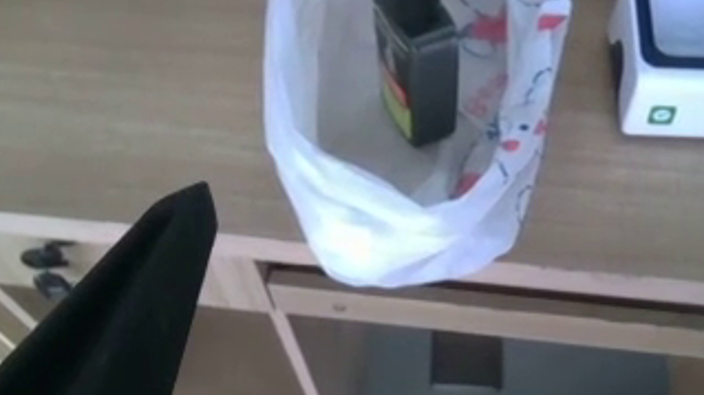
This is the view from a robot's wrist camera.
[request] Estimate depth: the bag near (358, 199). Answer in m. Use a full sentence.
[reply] The range from the camera to the bag near (358, 199) is 0.404 meters.
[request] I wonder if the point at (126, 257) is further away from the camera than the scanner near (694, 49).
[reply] Nope
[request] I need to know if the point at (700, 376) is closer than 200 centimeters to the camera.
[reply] Yep
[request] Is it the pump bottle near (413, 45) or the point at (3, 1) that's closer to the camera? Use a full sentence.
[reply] Looking at the pump bottle near (413, 45) and the point at (3, 1), what sits nearer the lens is the pump bottle near (413, 45).
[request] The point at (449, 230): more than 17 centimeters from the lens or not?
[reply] Yep
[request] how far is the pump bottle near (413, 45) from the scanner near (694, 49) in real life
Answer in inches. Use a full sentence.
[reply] The distance from the scanner near (694, 49) to the pump bottle near (413, 45) is 7.9 inches.
